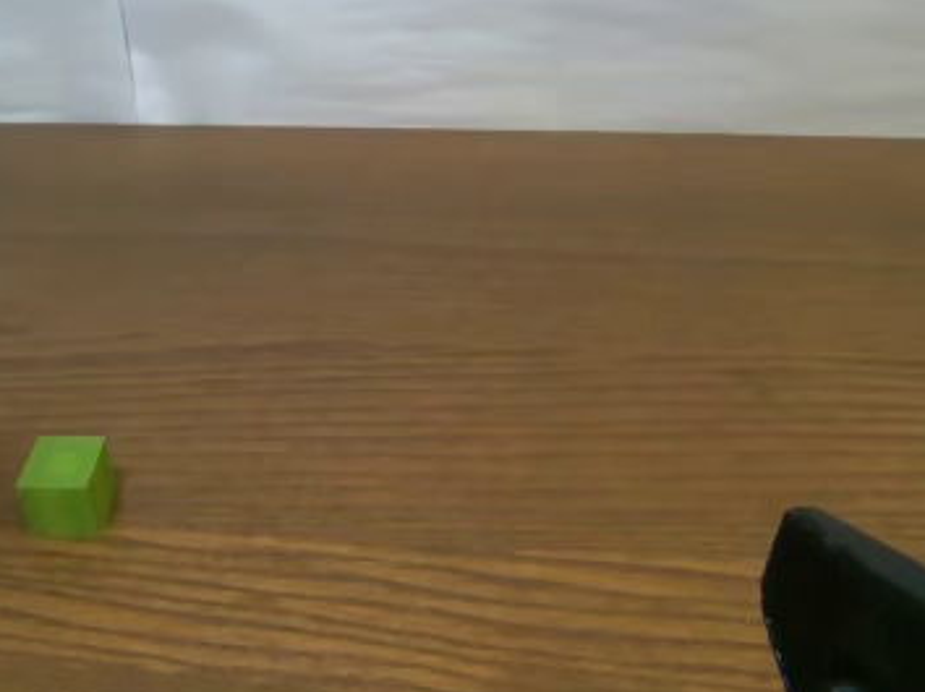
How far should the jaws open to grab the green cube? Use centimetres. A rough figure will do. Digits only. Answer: 3
